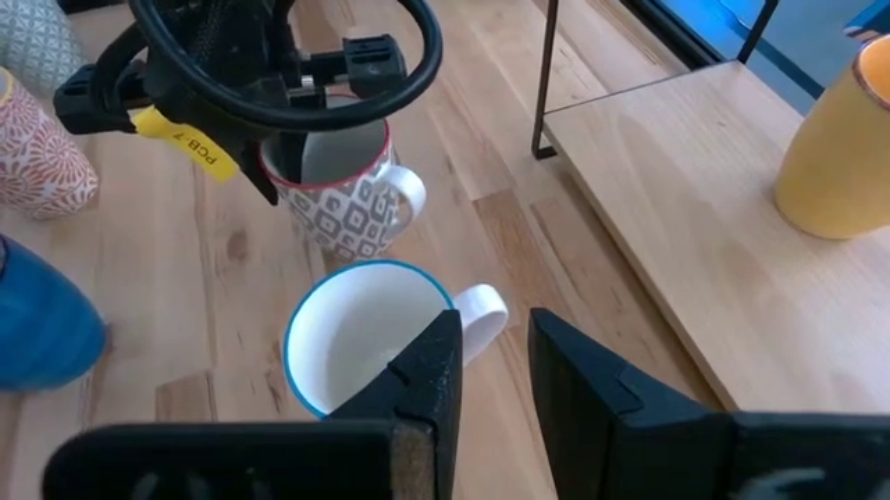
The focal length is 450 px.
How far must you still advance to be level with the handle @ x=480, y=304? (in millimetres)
114 millimetres in the pointing direction.
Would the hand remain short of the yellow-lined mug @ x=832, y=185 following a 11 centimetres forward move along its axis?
yes
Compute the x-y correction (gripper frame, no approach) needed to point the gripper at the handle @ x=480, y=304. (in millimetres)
Move 3 millimetres to the right and 53 millimetres down.
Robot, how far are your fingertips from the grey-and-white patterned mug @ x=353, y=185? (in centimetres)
Around 17.9 centimetres, I'd say.
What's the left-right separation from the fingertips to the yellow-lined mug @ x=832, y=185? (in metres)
Roughly 0.214 metres to the right.
